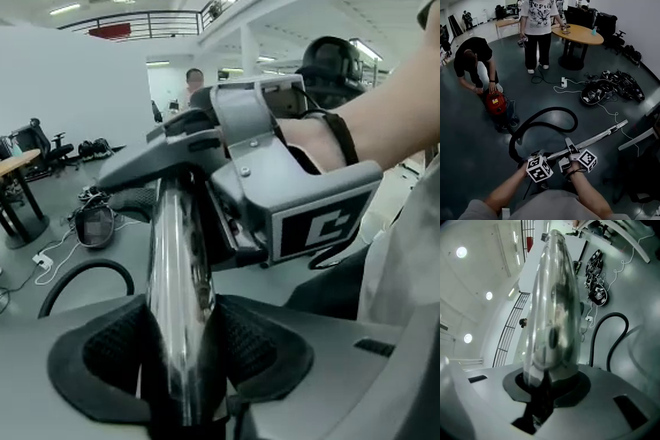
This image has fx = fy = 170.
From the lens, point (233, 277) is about 110.1 cm away.
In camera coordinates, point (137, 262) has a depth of 110.1 cm.
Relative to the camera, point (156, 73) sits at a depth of 426.5 cm.
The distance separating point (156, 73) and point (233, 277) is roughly 623.8 cm.
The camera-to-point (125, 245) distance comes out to 121.1 cm.
